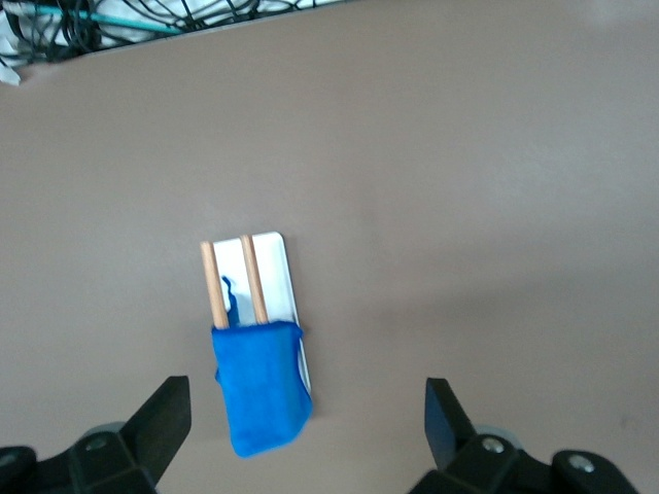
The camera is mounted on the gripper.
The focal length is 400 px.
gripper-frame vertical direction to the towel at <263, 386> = down
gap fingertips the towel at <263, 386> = 34.0 cm
